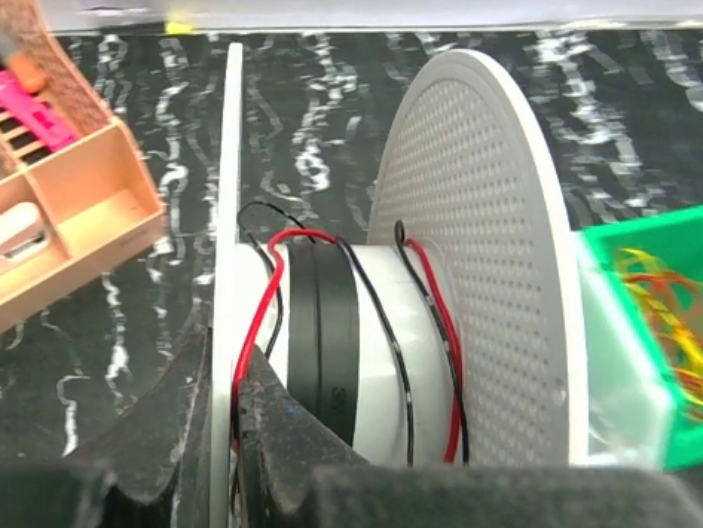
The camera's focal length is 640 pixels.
**Camera-to-pixel <363, 155> range?
(A) 62.6 centimeters (B) 39.6 centimeters**
A

**Could you estimate how far pixel <27, 320> is from the camera?
(A) 100.8 centimeters (B) 47.6 centimeters**
B

**Distance, pixel <449, 34> to pixel <690, 314>?
(A) 36.9 centimeters (B) 22.1 centimeters (C) 13.3 centimeters**
A

**which is nearer, pixel <671, 426> or pixel <205, 64>
(A) pixel <671, 426> (B) pixel <205, 64>**
A

